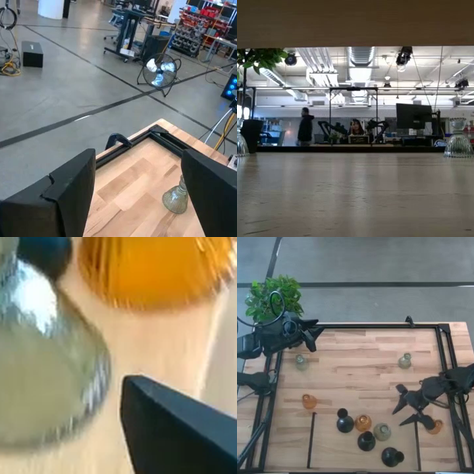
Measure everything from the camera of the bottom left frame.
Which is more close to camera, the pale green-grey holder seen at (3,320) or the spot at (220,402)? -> the pale green-grey holder seen at (3,320)
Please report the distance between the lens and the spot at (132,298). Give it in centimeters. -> ~21.3cm
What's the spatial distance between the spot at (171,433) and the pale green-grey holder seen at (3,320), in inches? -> ~3.3in
